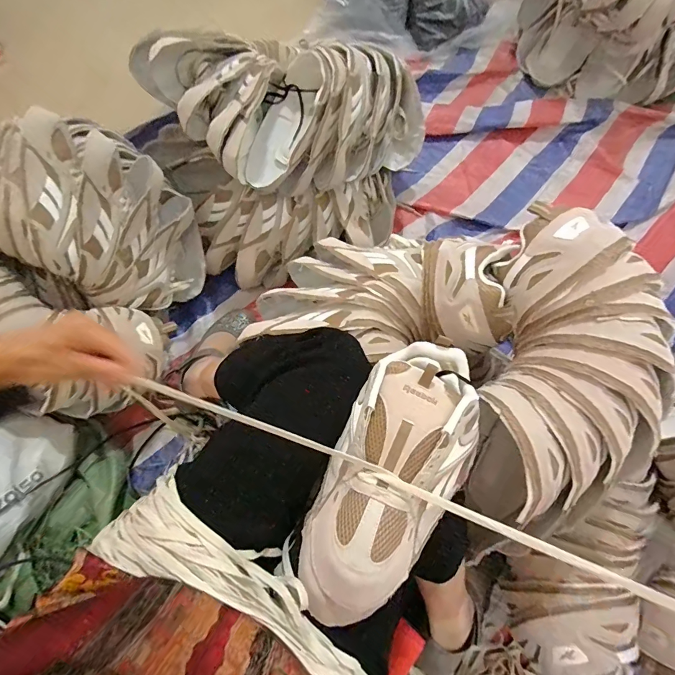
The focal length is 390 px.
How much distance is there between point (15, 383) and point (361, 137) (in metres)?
0.64

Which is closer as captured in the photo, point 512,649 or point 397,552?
point 397,552

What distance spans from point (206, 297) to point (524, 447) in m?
0.65

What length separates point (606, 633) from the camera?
0.46 meters

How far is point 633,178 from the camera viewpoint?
0.91 metres

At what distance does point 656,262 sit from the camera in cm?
84.3

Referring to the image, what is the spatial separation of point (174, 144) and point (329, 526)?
826 mm

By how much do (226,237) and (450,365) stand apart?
0.52 meters

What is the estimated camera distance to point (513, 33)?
1.03 meters

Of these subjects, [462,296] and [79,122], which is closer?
[462,296]

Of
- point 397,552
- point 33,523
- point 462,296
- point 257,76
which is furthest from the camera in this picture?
point 257,76

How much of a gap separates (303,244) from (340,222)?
8.7 centimetres

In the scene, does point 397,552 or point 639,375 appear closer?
point 397,552

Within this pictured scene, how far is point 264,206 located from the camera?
0.74 m

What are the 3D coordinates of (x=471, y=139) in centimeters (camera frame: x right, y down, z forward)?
(32.7, -48.4, 96.0)

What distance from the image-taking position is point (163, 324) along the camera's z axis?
660 millimetres

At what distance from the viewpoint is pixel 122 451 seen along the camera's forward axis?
68.5cm

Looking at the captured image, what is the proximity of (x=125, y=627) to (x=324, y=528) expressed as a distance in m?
0.16

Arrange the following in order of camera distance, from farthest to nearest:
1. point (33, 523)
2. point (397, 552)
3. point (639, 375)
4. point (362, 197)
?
point (362, 197) → point (33, 523) → point (639, 375) → point (397, 552)

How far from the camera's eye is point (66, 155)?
60.1 cm

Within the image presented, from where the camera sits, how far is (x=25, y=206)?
1.890 feet

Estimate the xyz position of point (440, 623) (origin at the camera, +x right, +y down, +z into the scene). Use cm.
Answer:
(13.2, 36.3, 50.0)

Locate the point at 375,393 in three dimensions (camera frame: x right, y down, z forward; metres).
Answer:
(0.037, 0.054, 0.385)
